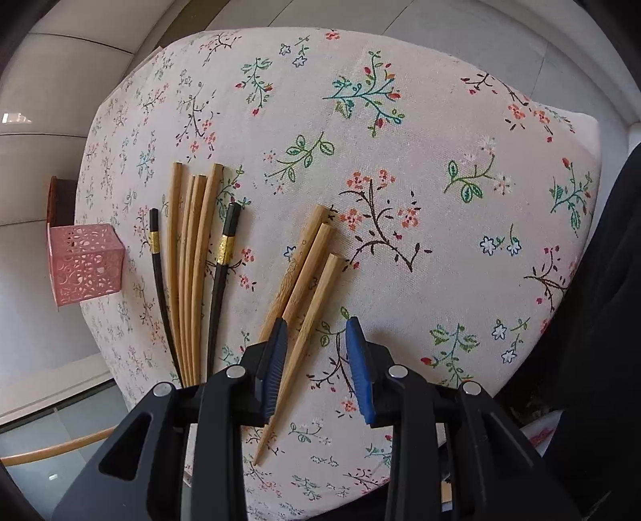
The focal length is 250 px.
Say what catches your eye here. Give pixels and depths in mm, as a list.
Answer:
- floral cloth [400,159]: 111 mm

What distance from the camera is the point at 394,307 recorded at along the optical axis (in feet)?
0.406

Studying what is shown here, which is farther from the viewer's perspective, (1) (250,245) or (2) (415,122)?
(1) (250,245)

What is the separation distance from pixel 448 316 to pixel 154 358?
304mm

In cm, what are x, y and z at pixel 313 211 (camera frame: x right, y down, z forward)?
(-0.2, -2.9, 13.3)

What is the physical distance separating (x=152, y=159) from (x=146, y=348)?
0.219 m

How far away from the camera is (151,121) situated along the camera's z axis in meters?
0.188

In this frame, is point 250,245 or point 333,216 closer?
point 333,216

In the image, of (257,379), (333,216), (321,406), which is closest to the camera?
(257,379)

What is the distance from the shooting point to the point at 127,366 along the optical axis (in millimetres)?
292

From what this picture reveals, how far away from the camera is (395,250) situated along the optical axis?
120 millimetres

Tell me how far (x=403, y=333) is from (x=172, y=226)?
18.6cm

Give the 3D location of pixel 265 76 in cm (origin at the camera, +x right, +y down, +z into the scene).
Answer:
(-3.5, -13.0, 13.2)

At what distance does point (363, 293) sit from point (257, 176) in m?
0.095

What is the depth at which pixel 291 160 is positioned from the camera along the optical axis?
134 millimetres

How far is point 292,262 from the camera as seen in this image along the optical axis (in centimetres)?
14.1

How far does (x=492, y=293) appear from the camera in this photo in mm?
102

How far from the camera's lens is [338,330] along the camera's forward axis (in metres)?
0.138
